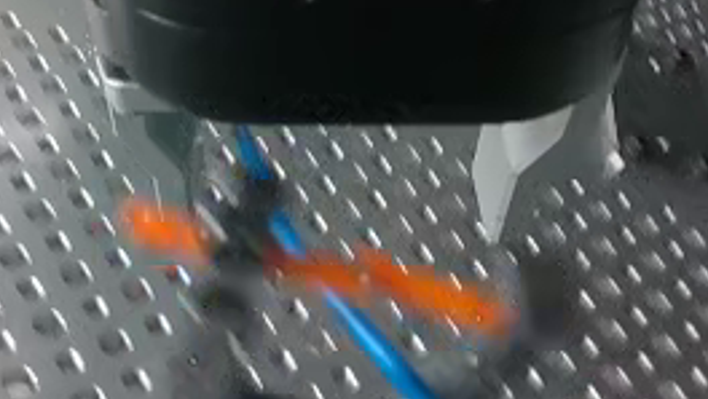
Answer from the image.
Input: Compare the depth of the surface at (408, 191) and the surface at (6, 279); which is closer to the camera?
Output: the surface at (6, 279)
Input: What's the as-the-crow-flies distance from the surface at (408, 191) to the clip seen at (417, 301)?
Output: 5.2 cm
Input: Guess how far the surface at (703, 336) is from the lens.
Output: 30.6 cm
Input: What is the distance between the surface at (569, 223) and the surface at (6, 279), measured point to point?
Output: 20.9 cm
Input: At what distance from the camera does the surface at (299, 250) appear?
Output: 28.0 cm
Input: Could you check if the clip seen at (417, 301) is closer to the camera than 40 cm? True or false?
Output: true
